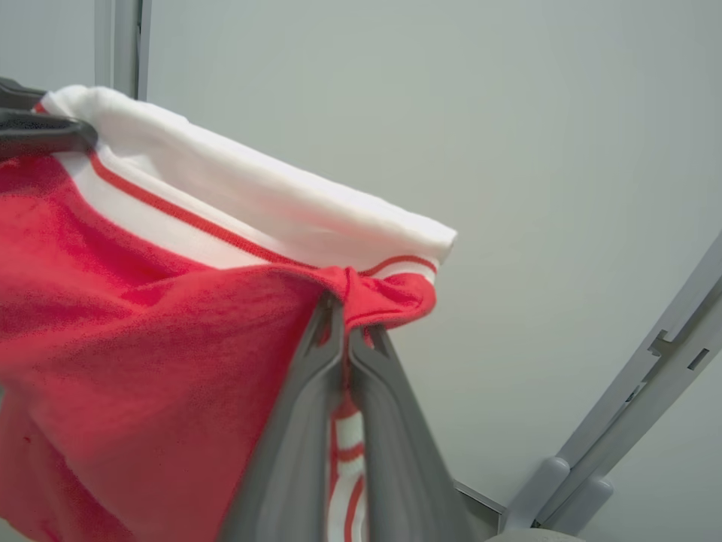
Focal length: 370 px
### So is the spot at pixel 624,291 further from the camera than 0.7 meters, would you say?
no

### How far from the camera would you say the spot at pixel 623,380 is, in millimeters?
I'd estimate 554 millimeters.

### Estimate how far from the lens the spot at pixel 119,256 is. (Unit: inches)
Around 4.6 inches.

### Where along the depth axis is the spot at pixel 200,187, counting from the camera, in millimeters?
Approximately 124 millimeters.

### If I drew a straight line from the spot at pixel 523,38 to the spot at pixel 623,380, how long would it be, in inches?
roughly 19.4 inches

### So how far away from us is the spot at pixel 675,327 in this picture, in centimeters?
51.3 centimeters or so.

